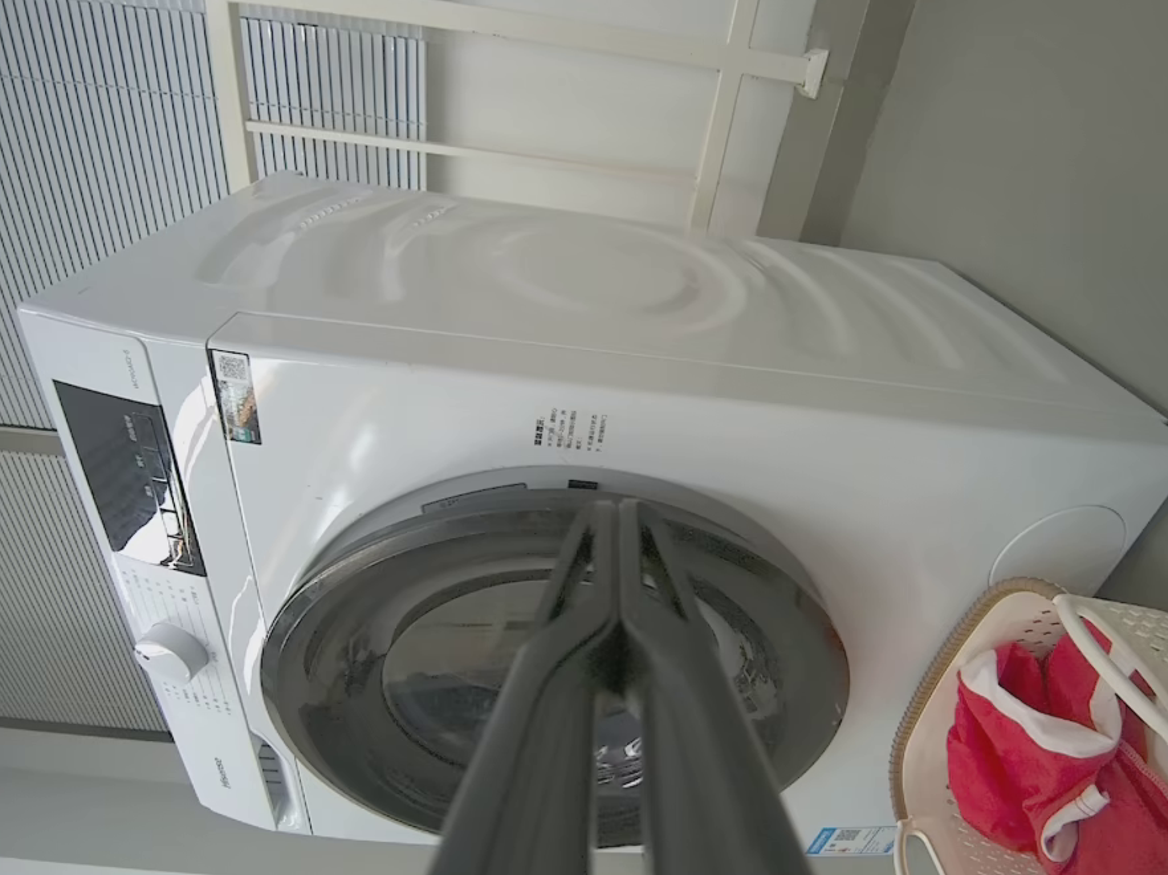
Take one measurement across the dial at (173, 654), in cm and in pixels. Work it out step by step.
True span ≈ 5.8 cm
Edge pixels: (148, 629), (195, 676)
Span in pixels = √((195 - 148)² + (676 - 629)²) = 66 px
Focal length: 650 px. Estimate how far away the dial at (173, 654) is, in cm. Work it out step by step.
Distance = focal length × true span / span in pixels = 650 × 5.8 / 66 = 57.1 cm
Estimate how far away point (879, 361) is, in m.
0.541
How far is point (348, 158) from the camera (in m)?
1.295
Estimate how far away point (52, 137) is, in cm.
125.1
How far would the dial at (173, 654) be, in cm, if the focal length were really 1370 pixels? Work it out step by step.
Distance = focal length × true span / span in pixels = 1370 × 5.8 / 66 = 120.4 cm
